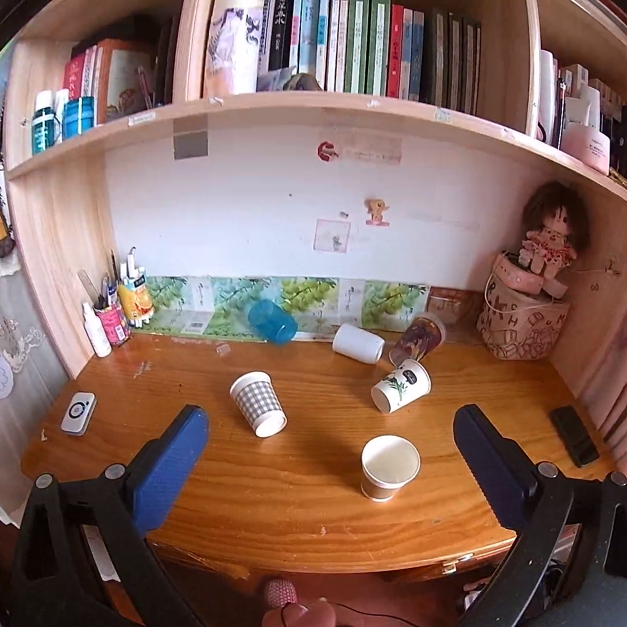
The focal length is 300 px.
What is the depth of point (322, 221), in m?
0.59
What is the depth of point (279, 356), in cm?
59.2
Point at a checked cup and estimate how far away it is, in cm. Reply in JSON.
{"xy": [258, 404], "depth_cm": 41.4}
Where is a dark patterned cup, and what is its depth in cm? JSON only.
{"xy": [416, 336], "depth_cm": 56.2}
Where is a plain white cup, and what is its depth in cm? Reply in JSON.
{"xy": [357, 343], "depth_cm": 56.7}
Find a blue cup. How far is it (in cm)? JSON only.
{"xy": [272, 322], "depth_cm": 60.3}
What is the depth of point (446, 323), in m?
0.72
